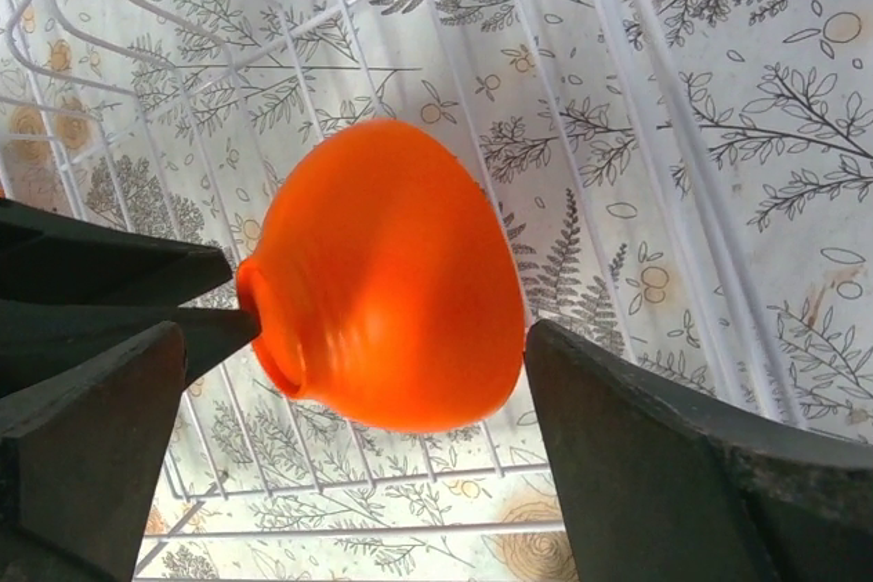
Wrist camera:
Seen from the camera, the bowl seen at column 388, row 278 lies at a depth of 16 centimetres.
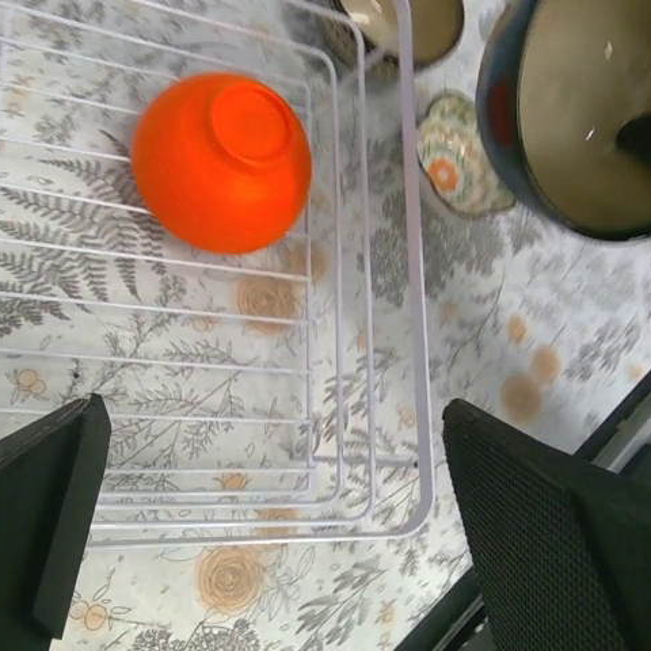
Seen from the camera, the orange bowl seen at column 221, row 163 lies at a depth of 31 centimetres.
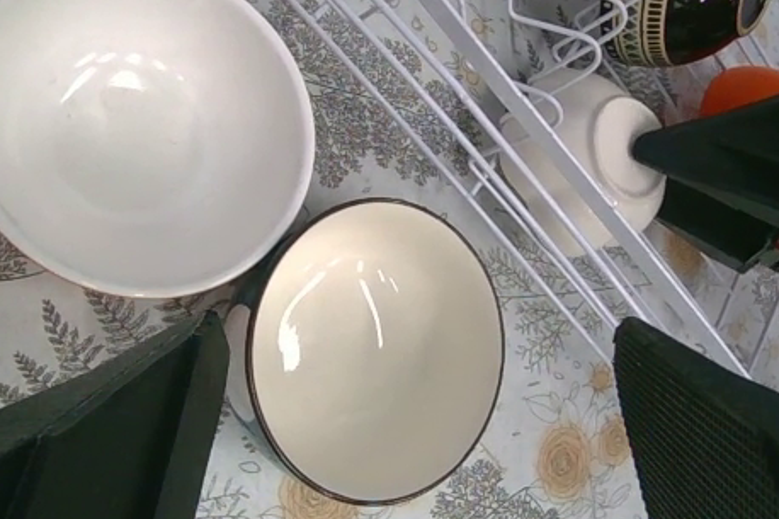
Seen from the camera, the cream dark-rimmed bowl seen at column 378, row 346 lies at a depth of 34 centimetres.
